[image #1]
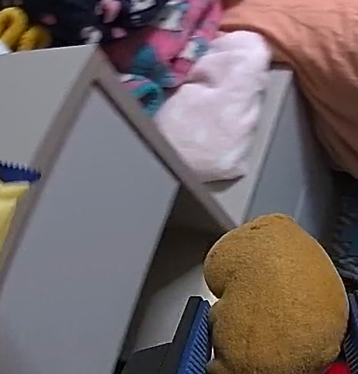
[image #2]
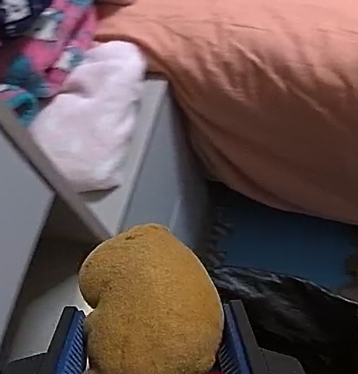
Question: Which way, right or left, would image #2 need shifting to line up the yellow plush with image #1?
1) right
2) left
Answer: 1)

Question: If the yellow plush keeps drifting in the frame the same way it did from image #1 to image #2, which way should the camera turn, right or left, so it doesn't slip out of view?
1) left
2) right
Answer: 1)

